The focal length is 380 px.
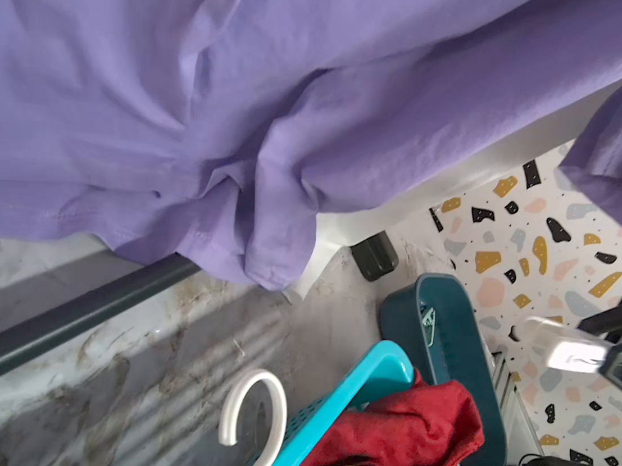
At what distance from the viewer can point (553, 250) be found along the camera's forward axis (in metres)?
0.640

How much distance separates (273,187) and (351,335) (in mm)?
201

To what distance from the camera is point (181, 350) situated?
27.9 centimetres

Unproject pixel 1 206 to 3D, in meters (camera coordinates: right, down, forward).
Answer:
(-0.177, -0.012, 0.239)

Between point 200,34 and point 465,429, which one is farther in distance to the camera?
point 465,429

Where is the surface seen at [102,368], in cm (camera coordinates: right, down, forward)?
(-12.9, 8.0, 24.2)

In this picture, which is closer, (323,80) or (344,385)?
(344,385)

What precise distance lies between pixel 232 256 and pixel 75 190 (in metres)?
0.108

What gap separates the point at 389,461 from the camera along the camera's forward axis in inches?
10.75

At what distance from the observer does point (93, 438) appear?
22.5 centimetres

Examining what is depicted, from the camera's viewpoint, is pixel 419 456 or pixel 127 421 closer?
pixel 127 421

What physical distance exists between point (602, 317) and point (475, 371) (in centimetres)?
36.3

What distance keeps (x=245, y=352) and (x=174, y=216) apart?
116 millimetres

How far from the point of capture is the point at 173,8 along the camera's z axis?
0.209m

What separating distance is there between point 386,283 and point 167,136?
325 millimetres

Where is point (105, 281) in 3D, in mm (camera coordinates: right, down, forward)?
(-134, 32, 262)

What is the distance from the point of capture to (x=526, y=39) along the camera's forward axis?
0.208 meters

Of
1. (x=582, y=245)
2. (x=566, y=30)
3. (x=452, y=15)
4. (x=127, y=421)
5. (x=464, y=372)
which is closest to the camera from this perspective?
(x=566, y=30)

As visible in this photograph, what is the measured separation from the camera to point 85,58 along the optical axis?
22.9 cm

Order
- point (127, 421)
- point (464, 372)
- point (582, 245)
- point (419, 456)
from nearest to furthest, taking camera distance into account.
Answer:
point (127, 421) < point (419, 456) < point (464, 372) < point (582, 245)

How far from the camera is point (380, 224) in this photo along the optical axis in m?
0.402

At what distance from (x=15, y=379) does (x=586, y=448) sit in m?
0.898

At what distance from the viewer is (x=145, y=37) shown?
0.224 meters
